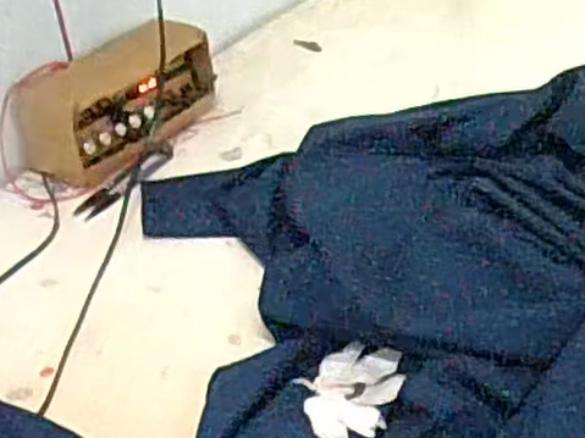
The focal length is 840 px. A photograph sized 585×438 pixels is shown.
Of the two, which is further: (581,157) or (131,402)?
(581,157)

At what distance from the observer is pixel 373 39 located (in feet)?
3.045

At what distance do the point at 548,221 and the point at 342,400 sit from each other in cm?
19.4

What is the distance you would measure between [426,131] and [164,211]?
219 millimetres

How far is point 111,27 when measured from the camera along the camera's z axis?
78.9 cm

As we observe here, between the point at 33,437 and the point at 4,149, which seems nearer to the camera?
the point at 33,437

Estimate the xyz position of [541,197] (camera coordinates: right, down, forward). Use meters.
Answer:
(0.174, -0.015, 0.582)

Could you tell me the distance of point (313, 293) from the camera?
21.89 inches

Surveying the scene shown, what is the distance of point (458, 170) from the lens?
24.48 inches

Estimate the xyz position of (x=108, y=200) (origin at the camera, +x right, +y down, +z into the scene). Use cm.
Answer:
(-15.2, -1.5, 70.2)

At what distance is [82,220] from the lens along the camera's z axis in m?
0.686

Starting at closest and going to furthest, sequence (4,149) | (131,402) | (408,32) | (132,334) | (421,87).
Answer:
(131,402) → (132,334) → (4,149) → (421,87) → (408,32)

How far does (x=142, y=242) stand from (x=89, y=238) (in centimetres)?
4.3

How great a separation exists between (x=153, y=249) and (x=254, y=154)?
0.492 ft

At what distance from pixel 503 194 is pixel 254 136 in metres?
0.266

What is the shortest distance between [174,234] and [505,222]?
0.838ft

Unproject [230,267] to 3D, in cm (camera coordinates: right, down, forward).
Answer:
(-4.6, 3.7, 63.0)

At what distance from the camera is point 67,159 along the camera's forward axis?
75.6 cm

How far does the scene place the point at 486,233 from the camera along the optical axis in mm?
569

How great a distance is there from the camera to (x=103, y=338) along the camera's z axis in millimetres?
578

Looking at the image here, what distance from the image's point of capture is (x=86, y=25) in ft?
2.521

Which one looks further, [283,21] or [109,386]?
[283,21]

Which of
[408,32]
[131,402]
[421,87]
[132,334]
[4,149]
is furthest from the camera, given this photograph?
[408,32]
